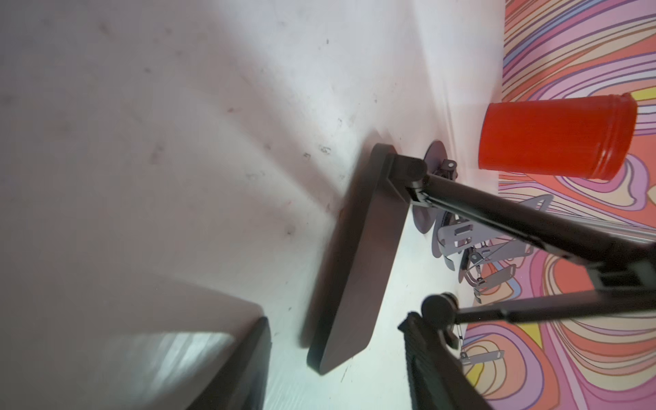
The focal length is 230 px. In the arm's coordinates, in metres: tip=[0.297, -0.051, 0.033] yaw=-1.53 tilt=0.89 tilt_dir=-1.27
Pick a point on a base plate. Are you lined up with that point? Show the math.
Base plate: pixel (358, 255)
Where the gripper would land, going straight down: (295, 307)
Error right in the image: about 0.034 m
Error up in the image: about 0.016 m
Image right, in the arm's axes = (cos(yaw), sin(yaw)) = (cos(-1.53), sin(-1.53)) = (0.041, -0.999)
Image up, in the arm's axes = (-sin(yaw), cos(yaw)) = (0.999, 0.041)
Move = error right * image right + error up * image up = 0.034 * (0.041, -0.999) + 0.016 * (0.999, 0.041) = (0.017, -0.033) m
Goal = tip + move = (0.297, -0.051) + (0.017, -0.033) = (0.314, -0.084) m
Distance to move = sqrt(0.017^2 + (-0.033)^2) = 0.037 m
Lined up (within 0.02 m)? 0.037 >= 0.02, so no
